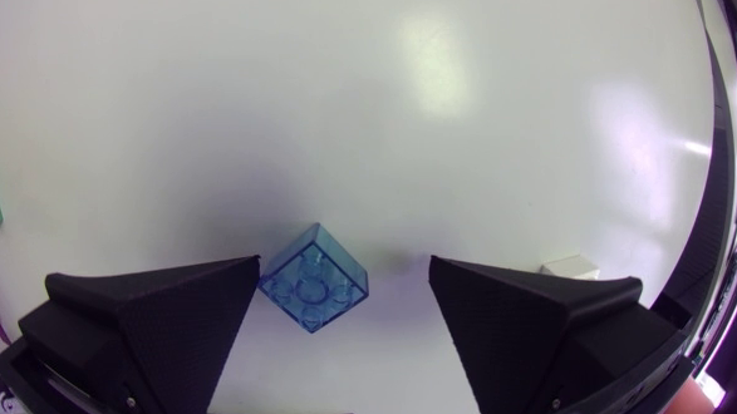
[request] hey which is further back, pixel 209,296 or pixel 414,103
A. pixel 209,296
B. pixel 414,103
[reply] B. pixel 414,103
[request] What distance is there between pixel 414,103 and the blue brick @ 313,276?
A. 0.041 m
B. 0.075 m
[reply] B. 0.075 m
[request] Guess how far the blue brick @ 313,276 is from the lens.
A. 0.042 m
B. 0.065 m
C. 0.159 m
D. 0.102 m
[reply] D. 0.102 m
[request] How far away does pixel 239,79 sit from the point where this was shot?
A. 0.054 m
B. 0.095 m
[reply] B. 0.095 m
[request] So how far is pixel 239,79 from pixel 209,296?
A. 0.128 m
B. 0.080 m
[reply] B. 0.080 m
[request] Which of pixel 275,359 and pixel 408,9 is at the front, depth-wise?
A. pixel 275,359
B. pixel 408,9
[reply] B. pixel 408,9
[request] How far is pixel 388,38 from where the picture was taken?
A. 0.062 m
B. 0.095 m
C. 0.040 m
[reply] B. 0.095 m
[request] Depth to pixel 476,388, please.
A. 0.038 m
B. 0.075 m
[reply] B. 0.075 m
